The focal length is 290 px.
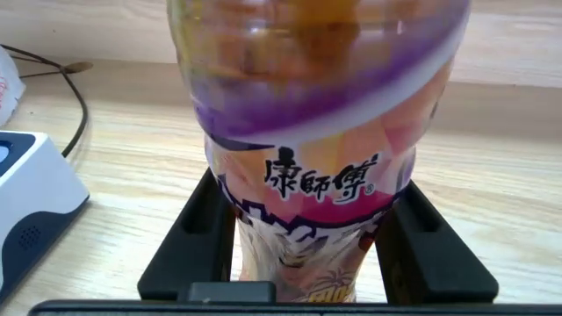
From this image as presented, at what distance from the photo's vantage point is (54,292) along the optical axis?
0.184 meters

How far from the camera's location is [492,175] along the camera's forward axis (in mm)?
256

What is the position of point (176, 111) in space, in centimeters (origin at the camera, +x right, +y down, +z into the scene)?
(-12.4, -5.8, 35.0)

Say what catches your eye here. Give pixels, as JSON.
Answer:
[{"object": "bottle", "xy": [316, 175]}]

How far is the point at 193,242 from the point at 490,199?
0.831 feet

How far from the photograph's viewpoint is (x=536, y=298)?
7.00 inches

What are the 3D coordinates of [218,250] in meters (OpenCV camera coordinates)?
(-0.016, 0.025, 0.078)

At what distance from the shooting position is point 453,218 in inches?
8.76

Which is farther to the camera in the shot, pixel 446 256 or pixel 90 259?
pixel 90 259

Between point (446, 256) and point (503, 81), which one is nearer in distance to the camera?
point (446, 256)

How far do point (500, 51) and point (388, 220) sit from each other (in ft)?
1.259

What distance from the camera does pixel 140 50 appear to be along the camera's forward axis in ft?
1.522

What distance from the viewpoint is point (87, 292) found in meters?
0.183

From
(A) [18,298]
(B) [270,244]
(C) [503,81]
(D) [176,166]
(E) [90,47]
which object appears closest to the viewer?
(B) [270,244]

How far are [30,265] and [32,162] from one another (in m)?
0.067

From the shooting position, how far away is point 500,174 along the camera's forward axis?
25.8 centimetres

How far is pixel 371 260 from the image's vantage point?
0.195 metres

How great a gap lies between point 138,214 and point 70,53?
42.6cm
